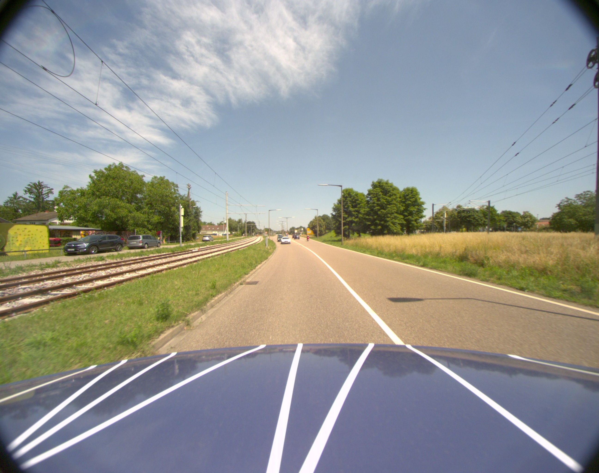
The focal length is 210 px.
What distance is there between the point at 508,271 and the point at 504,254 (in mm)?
3202

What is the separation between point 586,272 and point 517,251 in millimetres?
3797

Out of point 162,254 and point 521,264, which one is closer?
point 521,264

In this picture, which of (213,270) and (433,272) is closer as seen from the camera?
(213,270)

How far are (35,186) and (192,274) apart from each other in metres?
119

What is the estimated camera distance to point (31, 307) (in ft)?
17.0

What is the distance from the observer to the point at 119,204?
30683 millimetres

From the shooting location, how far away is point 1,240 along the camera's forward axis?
19055mm

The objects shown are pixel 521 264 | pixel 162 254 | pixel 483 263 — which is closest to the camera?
pixel 521 264

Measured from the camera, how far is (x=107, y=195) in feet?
102

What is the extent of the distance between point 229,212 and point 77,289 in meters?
37.3

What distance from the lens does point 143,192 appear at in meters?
39.5

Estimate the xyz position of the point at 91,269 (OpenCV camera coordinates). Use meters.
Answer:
(-10.49, 1.53, 10.54)

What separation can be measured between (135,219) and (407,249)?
130 feet

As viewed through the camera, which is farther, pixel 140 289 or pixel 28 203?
pixel 28 203

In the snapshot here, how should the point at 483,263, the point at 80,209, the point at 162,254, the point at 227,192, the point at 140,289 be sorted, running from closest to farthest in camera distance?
the point at 140,289 < the point at 483,263 < the point at 162,254 < the point at 80,209 < the point at 227,192

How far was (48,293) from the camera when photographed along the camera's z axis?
5.94m

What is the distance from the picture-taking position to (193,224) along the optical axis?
43137mm

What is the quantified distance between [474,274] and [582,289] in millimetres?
2224

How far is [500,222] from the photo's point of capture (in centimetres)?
7572

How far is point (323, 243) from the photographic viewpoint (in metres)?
44.2

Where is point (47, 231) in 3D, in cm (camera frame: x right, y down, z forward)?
(-2718, -75, 2260)

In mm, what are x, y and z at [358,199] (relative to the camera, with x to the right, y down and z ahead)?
(11545, -7743, 41729)
